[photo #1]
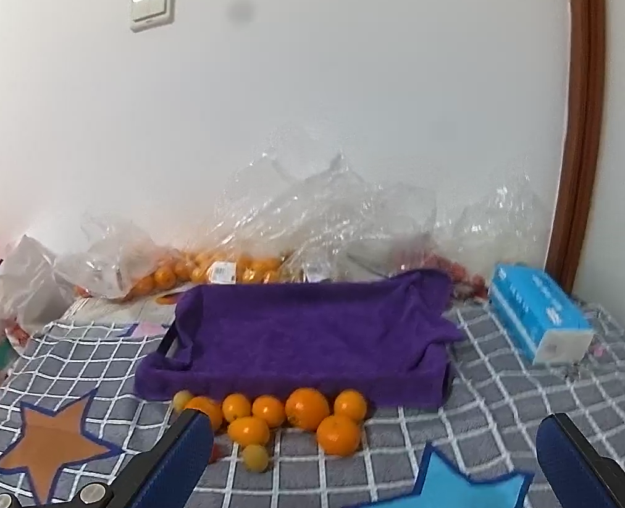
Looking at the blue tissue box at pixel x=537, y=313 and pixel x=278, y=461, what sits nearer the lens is pixel x=278, y=461.
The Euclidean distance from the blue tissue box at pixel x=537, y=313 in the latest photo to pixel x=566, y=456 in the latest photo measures 38.1 centimeters.
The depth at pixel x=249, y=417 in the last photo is 33.4 centimeters.
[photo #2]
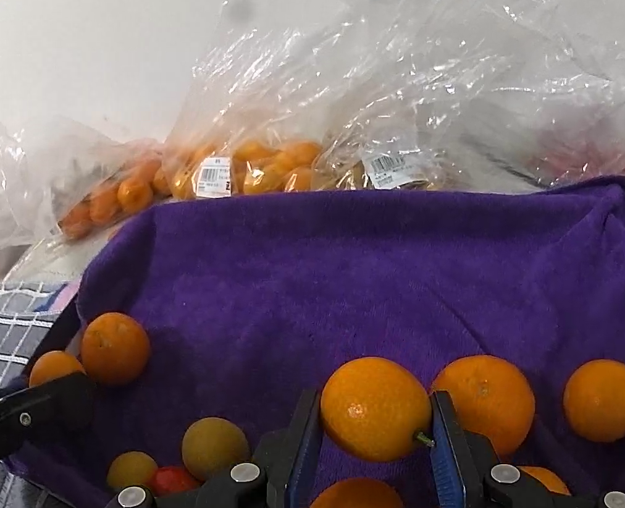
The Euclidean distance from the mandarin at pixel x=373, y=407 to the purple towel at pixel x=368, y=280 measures 12.0 centimeters.
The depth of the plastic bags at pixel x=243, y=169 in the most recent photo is 30.7 centimeters.
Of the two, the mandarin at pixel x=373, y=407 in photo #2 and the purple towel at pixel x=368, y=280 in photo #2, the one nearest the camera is the mandarin.
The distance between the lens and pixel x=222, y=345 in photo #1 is 47.7 centimeters.
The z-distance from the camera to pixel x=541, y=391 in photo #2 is 13.0 centimeters.
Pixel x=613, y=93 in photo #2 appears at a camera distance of 15.3 centimeters.
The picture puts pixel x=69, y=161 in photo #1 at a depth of 65.6 centimeters.
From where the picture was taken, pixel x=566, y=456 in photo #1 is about 7.1 centimeters away.
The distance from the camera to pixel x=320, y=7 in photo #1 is 55.1 centimeters.
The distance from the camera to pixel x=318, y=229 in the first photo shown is 60.6 centimeters.
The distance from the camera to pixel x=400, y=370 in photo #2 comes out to 10.4 centimeters.
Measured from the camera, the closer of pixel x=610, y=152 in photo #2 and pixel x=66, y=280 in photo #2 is pixel x=610, y=152 in photo #2.
